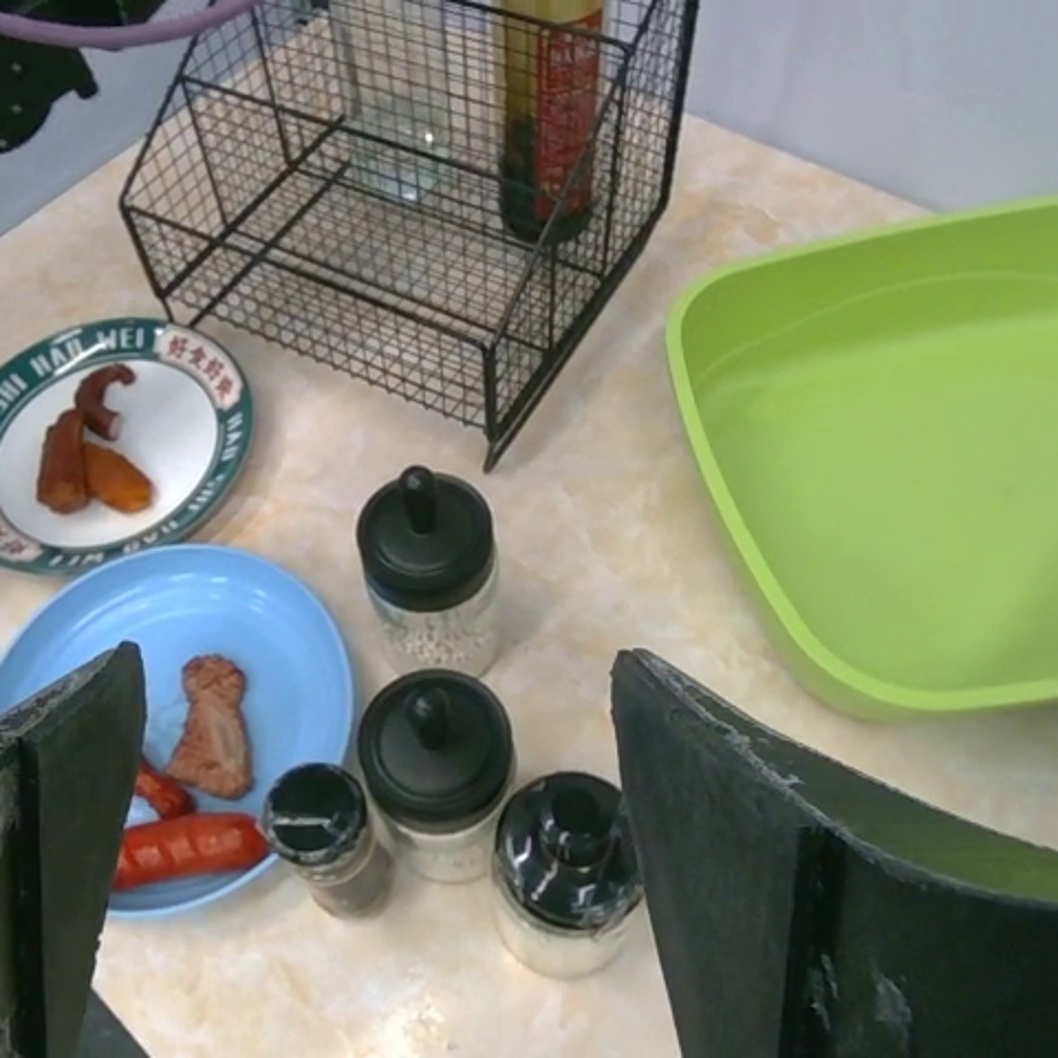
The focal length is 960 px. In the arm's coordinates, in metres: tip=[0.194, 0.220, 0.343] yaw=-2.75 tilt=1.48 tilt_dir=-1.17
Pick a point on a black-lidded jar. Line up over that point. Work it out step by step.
Black-lidded jar: pixel (437, 750)
Spot straight below the gripper: (462, 1009)
Offset right in the image ≈ -0.002 m
Offset up in the image ≈ 0.076 m
Image right, in the arm's axes = (cos(yaw), sin(yaw)) = (cos(-2.75), sin(-2.75)) = (-0.924, -0.382)
Image up, in the arm's axes = (-sin(yaw), cos(yaw)) = (0.382, -0.924)
Move = offset right × image right + offset up × image up = -0.002 × (-0.924, -0.382) + 0.076 × (0.382, -0.924) = (0.031, -0.069) m
Goal = tip + move = (0.194, 0.220) + (0.031, -0.069) = (0.225, 0.151) m
Length of the move = √(0.031² + (-0.069)²) = 0.076 m
Lined up to begin with (within 0.02 m)? 0.076 ≥ 0.02, so no
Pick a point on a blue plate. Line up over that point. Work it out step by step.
Blue plate: pixel (190, 600)
Spot straight below the gripper: (462, 1009)
Offset right in the image ≈ -0.144 m
Offset up in the image ≈ 0.208 m
Image right, in the arm's axes = (cos(yaw), sin(yaw)) = (cos(-2.75), sin(-2.75)) = (-0.924, -0.382)
Image up, in the arm's axes = (-sin(yaw), cos(yaw)) = (0.382, -0.924)
Move = offset right × image right + offset up × image up = -0.144 × (-0.924, -0.382) + 0.208 × (0.382, -0.924) = (0.213, -0.137) m
Goal = tip + move = (0.194, 0.220) + (0.213, -0.137) = (0.407, 0.083) m
Length of the move = √(0.213² + (-0.137)²) = 0.253 m
Lined up to begin with (within 0.02 m)? 0.253 ≥ 0.02, so no
